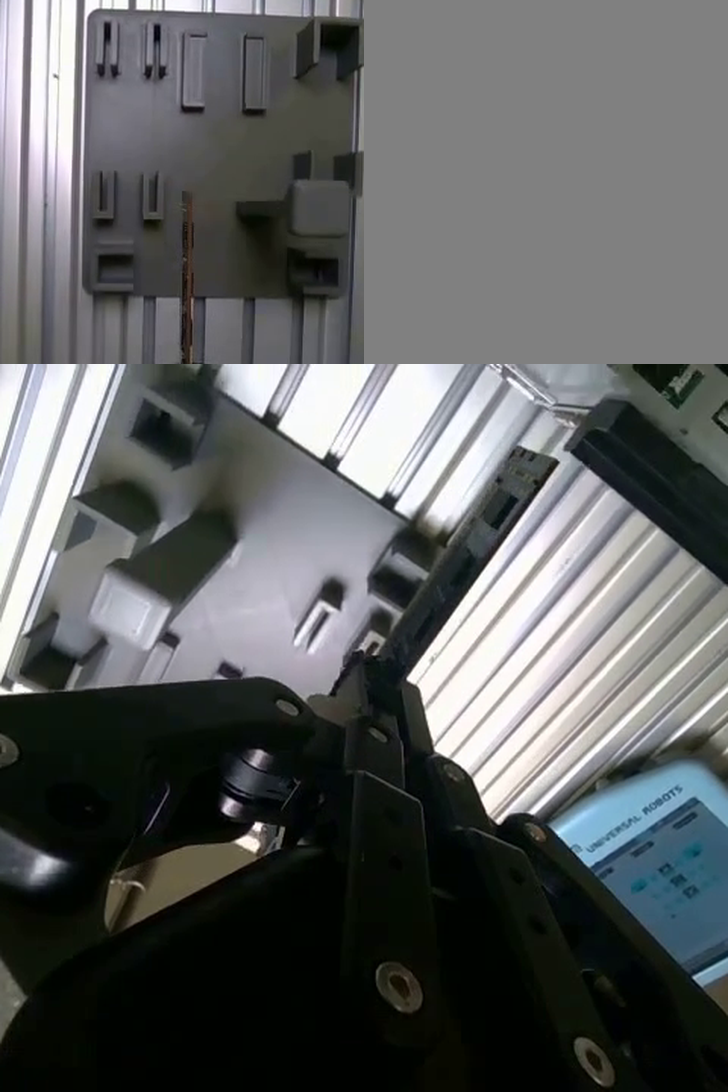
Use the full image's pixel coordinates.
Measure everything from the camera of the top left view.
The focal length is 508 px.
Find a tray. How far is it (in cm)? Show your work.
Location: (221, 144)
Opposite edges: (219, 297), (226, 14)
Span in the image = sqrt((226 - 219)**2 + (297 - 14)**2) = 283 px
Physical span ~ 21.6 cm
Depth = focal length * physical span / span in the image = 508 * 21.6 / 283 = 38.8 cm
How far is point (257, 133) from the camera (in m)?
0.387
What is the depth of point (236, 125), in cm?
38.6
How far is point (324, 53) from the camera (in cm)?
38.7
